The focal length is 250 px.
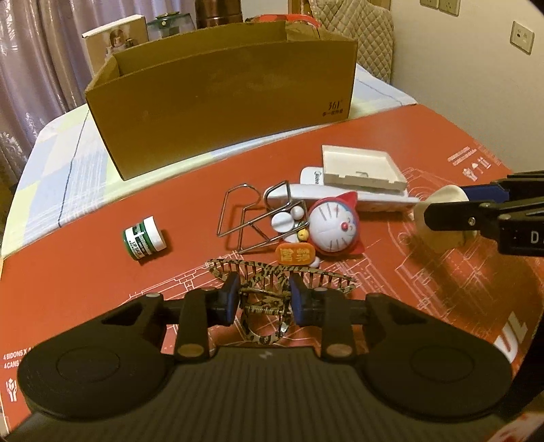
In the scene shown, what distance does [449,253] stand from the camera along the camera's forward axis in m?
0.203

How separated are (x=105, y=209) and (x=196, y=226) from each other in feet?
0.408

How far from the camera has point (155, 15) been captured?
908 millimetres

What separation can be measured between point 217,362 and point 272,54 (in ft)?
0.931

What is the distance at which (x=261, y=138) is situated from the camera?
0.326 meters

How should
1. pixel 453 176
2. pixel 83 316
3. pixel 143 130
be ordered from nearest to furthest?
pixel 83 316, pixel 143 130, pixel 453 176

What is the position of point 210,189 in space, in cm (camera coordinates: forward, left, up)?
(27.0, 5.9, 2.9)

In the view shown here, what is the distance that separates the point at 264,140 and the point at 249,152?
3.0 cm

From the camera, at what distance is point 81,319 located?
0.559 ft

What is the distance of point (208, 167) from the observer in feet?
0.965

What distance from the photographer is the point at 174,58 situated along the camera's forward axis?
1.196 feet

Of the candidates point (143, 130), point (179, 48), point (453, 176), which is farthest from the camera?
point (179, 48)

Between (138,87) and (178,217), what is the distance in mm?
142

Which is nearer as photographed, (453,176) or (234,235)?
(234,235)

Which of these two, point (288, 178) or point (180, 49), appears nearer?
point (288, 178)

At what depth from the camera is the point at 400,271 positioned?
19.6 centimetres

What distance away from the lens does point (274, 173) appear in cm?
28.2

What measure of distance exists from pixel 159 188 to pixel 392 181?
253mm

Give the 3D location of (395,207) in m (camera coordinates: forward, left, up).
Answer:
(0.220, -0.123, 0.008)

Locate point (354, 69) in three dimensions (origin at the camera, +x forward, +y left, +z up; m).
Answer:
(0.292, -0.121, 0.202)

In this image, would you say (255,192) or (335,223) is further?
(255,192)

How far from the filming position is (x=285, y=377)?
51mm

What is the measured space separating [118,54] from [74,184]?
0.232m
